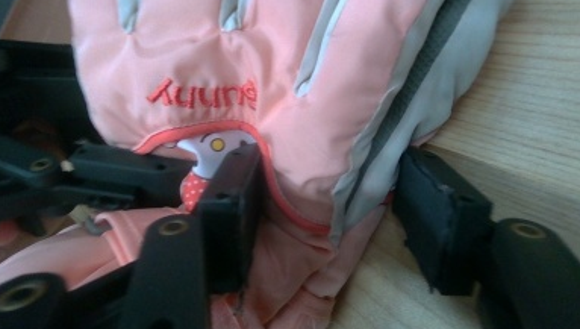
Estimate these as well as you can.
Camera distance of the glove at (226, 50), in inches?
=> 3.6
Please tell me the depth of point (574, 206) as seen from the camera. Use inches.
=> 3.2
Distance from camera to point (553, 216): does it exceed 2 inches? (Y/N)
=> Y.
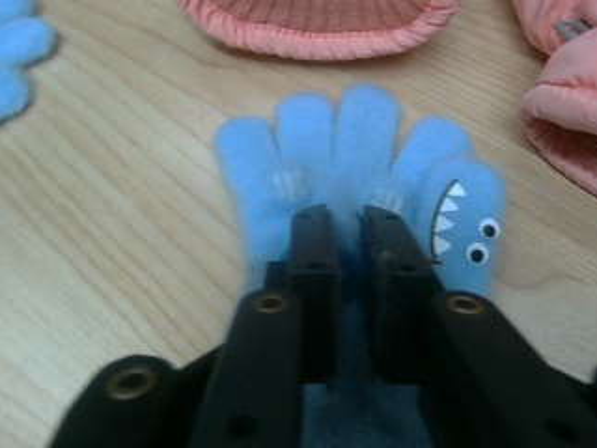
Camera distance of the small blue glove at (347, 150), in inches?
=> 4.3
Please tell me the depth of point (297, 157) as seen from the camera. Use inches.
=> 4.3
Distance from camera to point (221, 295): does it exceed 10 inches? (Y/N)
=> N.
